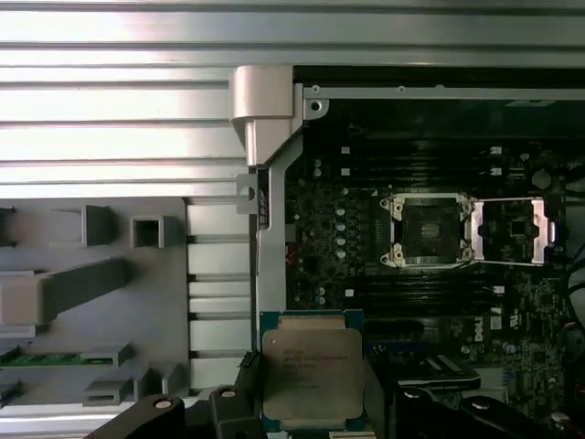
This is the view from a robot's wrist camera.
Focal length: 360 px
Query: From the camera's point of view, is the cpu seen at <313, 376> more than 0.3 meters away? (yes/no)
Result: No.
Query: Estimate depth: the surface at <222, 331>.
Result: 0.374 meters from the camera.
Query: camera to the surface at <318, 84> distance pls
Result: Roughly 0.208 meters from the viewpoint.
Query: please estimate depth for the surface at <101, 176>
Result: About 0.368 meters from the camera.
